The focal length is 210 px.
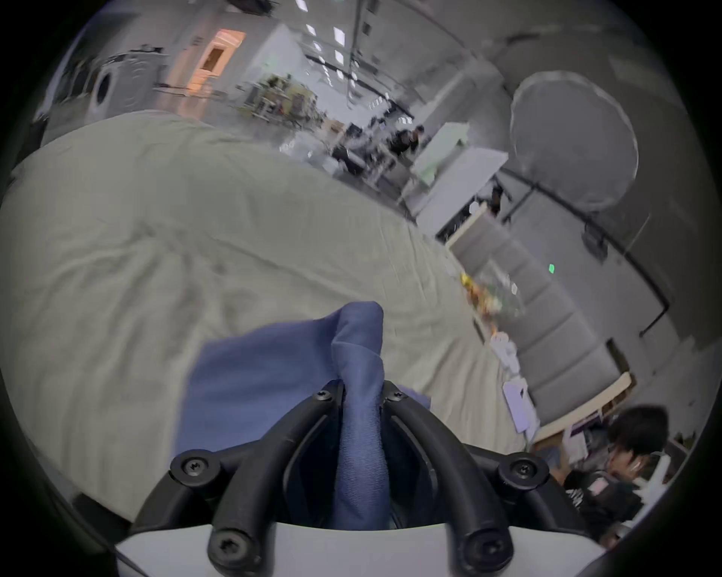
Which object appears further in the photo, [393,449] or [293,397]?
[293,397]

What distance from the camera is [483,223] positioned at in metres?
1.010

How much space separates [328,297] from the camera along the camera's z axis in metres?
0.350

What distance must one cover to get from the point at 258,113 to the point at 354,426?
19.440 feet

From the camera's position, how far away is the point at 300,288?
0.327m

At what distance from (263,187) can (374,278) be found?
372 millimetres

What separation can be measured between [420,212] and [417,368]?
332.2 centimetres

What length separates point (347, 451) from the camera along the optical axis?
0.070m

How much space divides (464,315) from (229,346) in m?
0.681

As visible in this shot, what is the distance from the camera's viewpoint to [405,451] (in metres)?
0.064

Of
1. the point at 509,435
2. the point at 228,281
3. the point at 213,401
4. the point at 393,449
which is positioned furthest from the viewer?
the point at 509,435

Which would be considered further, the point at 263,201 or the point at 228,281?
the point at 263,201

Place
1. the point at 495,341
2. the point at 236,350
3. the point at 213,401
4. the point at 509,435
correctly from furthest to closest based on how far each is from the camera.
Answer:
the point at 495,341 > the point at 509,435 > the point at 236,350 > the point at 213,401

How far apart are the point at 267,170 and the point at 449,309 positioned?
2.357 ft

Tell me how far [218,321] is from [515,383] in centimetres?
79.7

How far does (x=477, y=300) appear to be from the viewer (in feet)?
2.463

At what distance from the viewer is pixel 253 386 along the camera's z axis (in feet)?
0.524

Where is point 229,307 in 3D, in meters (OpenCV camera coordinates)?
(-0.161, 0.022, 0.230)

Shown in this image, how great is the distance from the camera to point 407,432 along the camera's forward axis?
0.063 m

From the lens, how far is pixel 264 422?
14.3 centimetres

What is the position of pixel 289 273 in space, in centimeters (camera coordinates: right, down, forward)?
(-11.7, -2.6, 33.5)

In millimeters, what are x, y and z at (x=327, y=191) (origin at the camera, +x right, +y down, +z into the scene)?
(-123, -360, 727)

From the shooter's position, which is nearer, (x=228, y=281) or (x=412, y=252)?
(x=228, y=281)
